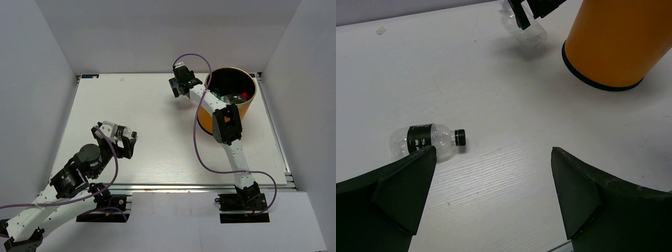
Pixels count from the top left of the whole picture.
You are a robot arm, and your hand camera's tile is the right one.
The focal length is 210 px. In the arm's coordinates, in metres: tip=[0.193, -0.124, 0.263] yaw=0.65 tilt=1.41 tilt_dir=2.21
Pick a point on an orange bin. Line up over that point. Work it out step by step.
Orange bin: at (614, 42)
Where the gripper would land: (483, 207)
Error right in the picture ≈ 0.251 m
Error up in the picture ≈ 0.308 m
Picture right, in the arm's axes = (cos(yaw), sin(yaw)) = (cos(0.65), sin(0.65)) = (0.796, 0.605)
Picture up, in the arm's axes = (-sin(yaw), cos(yaw)) = (-0.605, 0.796)
Move = error right × picture right + error up × picture up = 0.251 × (0.796, 0.605) + 0.308 × (-0.605, 0.796) = (0.013, 0.397) m
Goal = tip + move = (0.193, -0.124) + (0.013, 0.397) = (0.206, 0.273) m
Length of the move = √(0.013² + 0.397²) = 0.397 m
Already lined up (within 0.02 m)? 0.397 ≥ 0.02, so no
